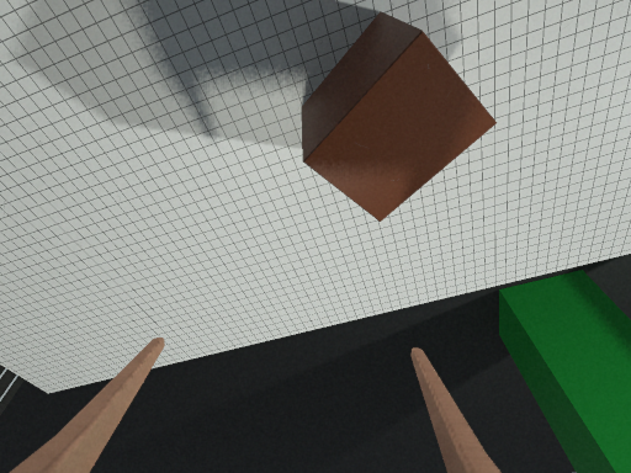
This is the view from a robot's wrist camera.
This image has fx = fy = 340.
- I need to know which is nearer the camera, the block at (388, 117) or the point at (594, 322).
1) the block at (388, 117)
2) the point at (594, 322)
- 1
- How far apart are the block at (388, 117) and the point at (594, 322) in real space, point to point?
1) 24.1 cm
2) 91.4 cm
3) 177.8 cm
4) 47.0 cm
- 3
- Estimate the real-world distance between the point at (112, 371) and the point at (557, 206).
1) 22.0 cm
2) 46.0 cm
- 2
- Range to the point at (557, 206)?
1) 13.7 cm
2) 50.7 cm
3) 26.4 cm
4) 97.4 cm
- 3
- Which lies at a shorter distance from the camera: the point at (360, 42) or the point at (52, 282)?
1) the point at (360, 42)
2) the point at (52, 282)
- 1
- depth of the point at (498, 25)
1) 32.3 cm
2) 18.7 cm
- 2
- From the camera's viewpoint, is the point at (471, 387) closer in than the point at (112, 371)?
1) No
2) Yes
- 1
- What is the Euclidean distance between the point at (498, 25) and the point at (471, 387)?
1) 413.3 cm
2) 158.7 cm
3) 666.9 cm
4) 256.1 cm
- 4
